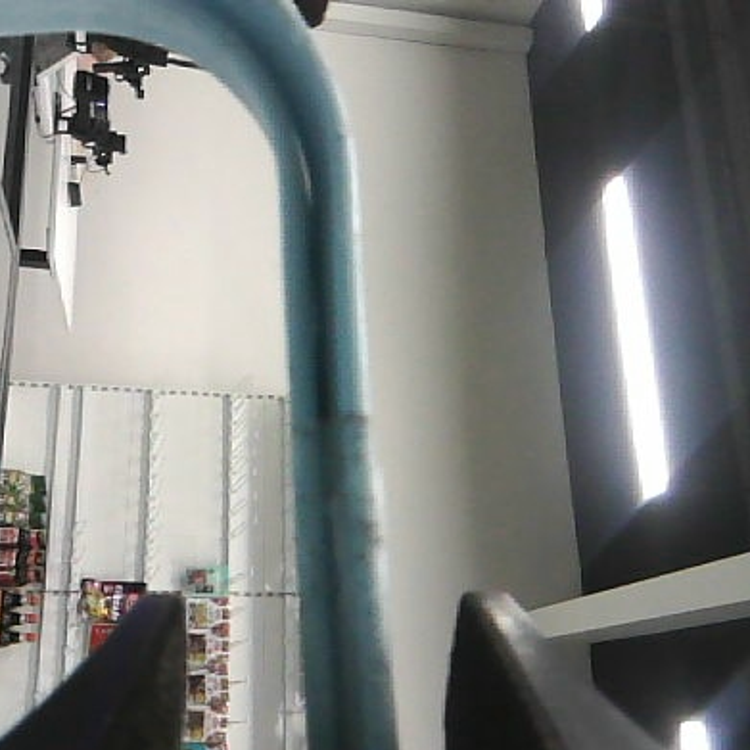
fingertips to the pale blue handle seen at 252,43 along approach axis (cm): 3
gripper lateral delta to the pale blue handle seen at 252,43 (cm; count right as positive): -1
Gripper-view vertical move to the pale blue handle seen at 252,43: up
